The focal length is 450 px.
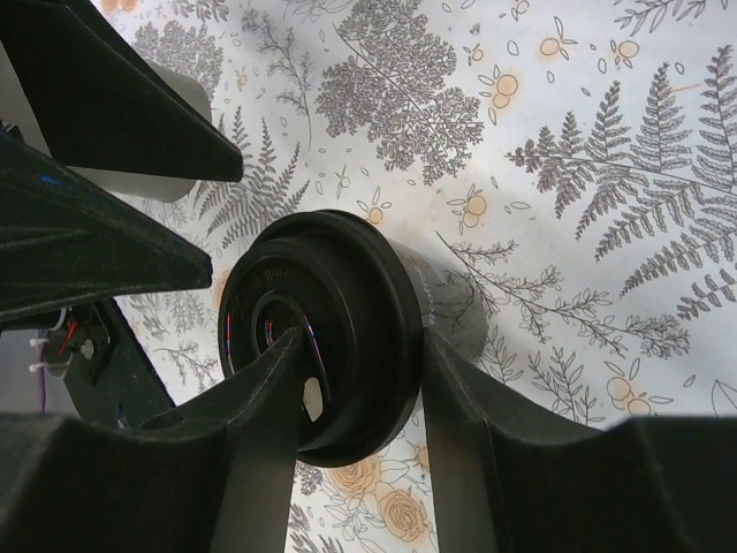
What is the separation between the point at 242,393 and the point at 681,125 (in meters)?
0.196

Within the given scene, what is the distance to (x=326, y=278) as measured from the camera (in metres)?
0.136

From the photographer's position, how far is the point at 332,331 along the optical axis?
13.6cm

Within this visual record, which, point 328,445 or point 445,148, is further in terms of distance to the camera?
point 445,148

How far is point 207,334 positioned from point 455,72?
0.830 feet

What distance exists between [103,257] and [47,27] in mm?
86

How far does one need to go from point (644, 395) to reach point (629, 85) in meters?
0.131

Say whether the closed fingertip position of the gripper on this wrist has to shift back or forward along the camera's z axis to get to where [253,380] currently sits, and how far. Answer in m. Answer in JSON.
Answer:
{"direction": "back", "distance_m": 0.052}

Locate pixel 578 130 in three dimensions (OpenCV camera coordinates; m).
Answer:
(0.094, -0.068, 0.202)

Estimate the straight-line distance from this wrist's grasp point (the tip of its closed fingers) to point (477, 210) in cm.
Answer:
11.1

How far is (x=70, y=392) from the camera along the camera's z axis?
1.579ft

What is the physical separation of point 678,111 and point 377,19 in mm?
171

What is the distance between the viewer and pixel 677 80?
0.181 m

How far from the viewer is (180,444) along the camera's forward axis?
1.76 inches

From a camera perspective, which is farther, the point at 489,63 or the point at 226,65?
the point at 226,65

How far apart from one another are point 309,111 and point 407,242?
117 millimetres

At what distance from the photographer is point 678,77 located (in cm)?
18.1

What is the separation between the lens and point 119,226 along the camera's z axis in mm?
123

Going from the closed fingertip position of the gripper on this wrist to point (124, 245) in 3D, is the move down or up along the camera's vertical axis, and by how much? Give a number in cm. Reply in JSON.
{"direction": "up", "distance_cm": 2.9}

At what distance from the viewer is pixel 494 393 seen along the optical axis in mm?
90

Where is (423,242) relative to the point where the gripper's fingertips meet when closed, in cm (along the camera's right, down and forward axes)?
(3.1, -4.0, 9.6)

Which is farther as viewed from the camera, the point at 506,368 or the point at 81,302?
the point at 506,368

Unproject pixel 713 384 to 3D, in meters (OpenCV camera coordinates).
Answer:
(0.133, 0.040, 0.172)

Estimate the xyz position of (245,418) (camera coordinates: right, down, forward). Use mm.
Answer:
(-21, 23, 76)

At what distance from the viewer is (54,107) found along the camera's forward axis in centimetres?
16.7

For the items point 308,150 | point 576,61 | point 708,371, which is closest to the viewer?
point 708,371

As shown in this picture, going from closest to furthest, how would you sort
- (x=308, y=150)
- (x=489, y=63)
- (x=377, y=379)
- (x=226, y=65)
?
(x=377, y=379), (x=489, y=63), (x=308, y=150), (x=226, y=65)
